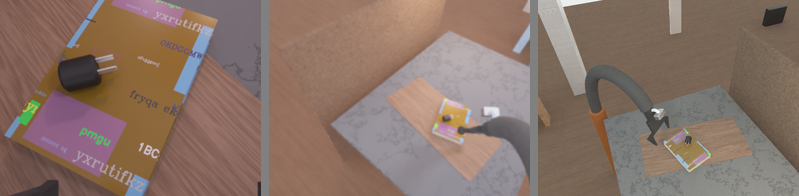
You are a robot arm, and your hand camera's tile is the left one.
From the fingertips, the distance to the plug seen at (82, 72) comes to 12.4 cm.
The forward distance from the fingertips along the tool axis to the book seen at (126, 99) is 9.8 cm.
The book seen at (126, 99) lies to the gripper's left.
